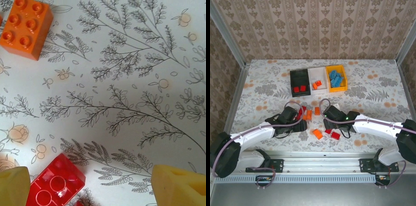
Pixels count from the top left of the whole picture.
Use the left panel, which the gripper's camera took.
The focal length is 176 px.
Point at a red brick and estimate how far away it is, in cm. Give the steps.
Position in the image: (56, 188)
Edges: (38, 176), (67, 203)
Size in pixels = sqrt((67 - 38)**2 + (203 - 176)**2) = 40 px
Physical size ~ 3.2 cm
Distance from the camera = focal length * physical size / size in pixels = 176 * 3.2 / 40 = 14.1 cm
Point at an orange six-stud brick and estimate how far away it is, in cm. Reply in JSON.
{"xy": [26, 28], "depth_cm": 15.4}
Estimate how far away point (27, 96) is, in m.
0.168
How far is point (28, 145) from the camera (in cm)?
16.4
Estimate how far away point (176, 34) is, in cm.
17.0
